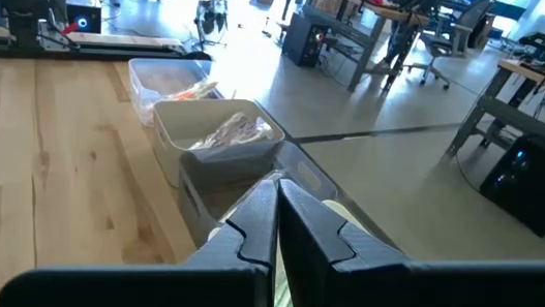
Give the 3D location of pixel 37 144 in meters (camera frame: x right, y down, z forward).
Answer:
(-0.364, -0.014, 0.495)

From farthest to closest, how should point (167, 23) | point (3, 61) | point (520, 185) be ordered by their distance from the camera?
point (167, 23)
point (520, 185)
point (3, 61)

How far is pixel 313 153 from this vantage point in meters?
2.368

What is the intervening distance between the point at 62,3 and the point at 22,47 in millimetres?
1129

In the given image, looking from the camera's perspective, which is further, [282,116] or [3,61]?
[282,116]

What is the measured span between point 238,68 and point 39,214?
302.4cm

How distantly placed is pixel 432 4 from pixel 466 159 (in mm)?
1712

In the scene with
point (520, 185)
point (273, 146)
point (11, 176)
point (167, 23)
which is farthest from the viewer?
point (167, 23)

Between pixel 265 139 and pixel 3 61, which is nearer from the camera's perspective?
pixel 265 139

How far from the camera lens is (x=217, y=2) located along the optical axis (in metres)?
3.558

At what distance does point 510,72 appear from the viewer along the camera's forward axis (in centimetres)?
249.0

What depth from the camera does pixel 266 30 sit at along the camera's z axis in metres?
4.632

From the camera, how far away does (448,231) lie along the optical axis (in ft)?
6.742

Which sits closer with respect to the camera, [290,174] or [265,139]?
[290,174]

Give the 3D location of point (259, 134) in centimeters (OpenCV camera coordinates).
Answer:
(-2.4, -3.3, 59.0)

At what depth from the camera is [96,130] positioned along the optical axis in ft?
1.847

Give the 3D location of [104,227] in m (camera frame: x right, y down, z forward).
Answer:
(-0.212, 0.094, 0.415)

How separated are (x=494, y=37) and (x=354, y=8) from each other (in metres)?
3.234

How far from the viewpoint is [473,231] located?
2122mm

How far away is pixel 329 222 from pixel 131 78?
0.637 meters

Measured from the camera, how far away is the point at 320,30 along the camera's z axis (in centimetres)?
365.1

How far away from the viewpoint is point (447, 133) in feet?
10.767

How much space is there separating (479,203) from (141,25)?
3.389m
